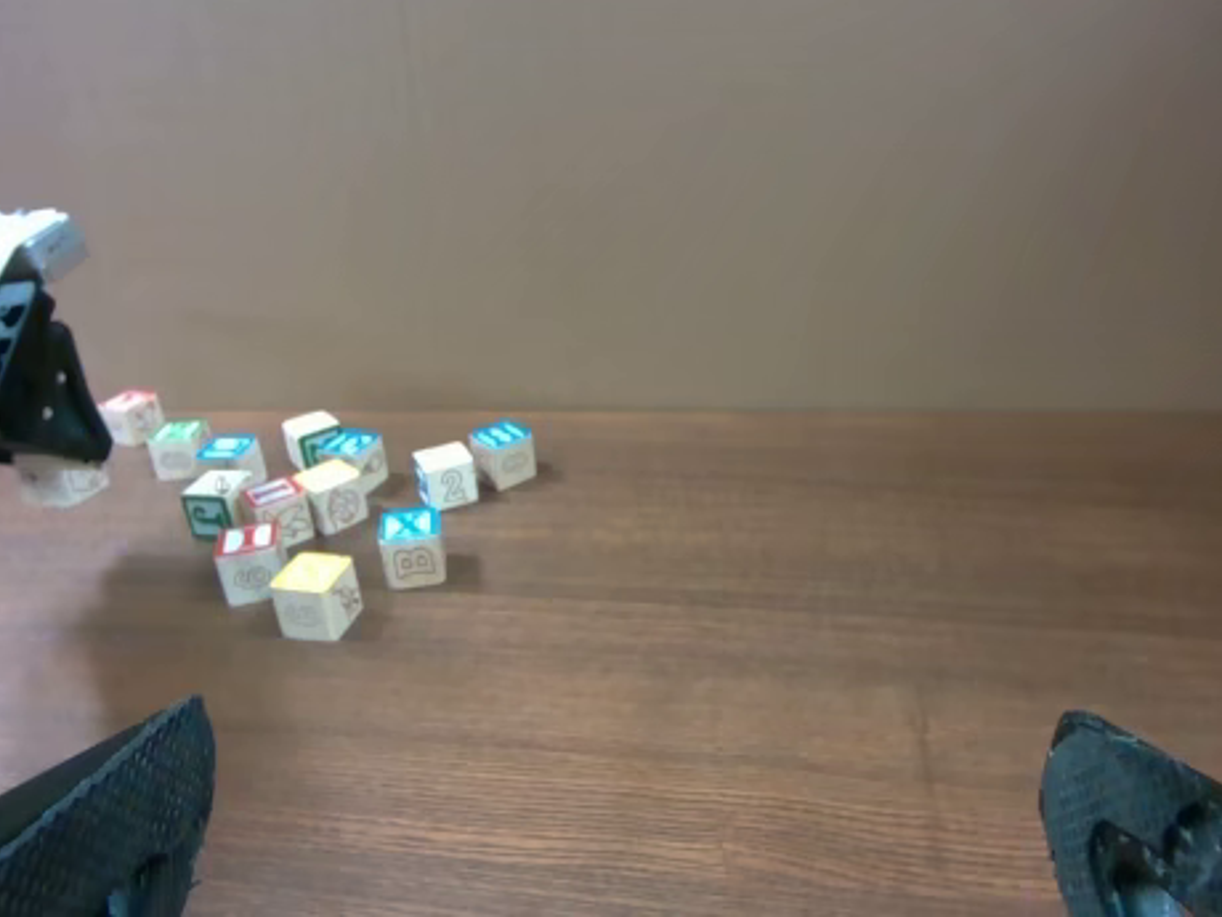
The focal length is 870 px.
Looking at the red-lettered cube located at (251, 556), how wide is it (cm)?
3.2
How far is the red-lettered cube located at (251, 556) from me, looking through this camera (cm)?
43.2
